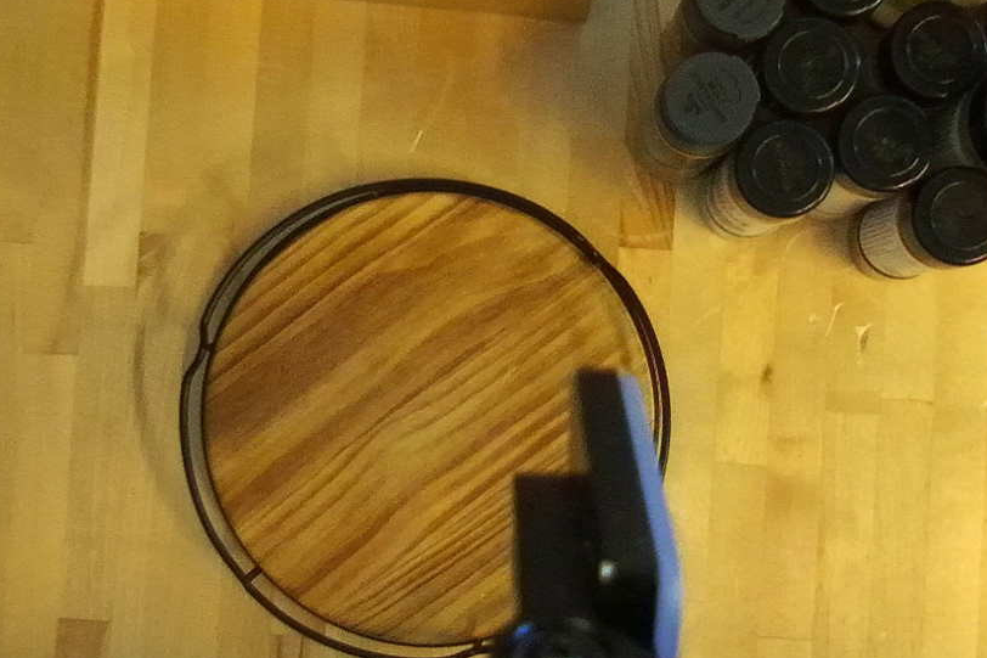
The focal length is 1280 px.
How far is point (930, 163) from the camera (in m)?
0.566
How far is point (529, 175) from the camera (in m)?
0.674
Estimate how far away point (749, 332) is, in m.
0.669
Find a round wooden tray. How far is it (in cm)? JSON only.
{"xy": [406, 320], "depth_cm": 64.8}
